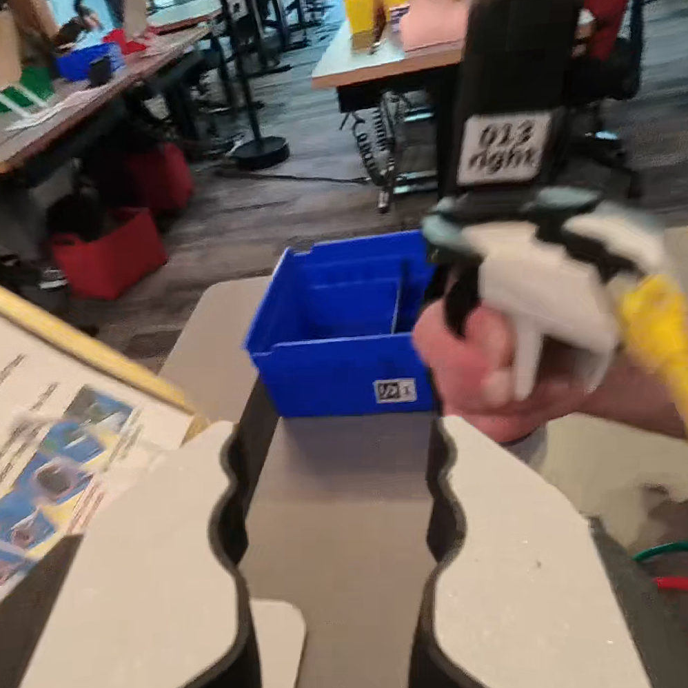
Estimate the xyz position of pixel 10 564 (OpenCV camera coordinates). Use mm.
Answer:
(-157, 105, 240)

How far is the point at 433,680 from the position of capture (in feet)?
0.20

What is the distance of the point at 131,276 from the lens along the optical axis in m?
2.79

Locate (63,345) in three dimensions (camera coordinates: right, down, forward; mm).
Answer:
(-174, 6, 349)

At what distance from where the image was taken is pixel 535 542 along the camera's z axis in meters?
0.08

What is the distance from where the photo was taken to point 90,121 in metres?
2.68

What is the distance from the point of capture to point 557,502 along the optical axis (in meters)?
0.09

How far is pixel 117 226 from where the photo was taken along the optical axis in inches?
112.52

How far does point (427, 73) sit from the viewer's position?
5.927 ft

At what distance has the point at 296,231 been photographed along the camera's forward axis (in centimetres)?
302.3

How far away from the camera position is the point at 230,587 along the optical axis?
7.4 centimetres
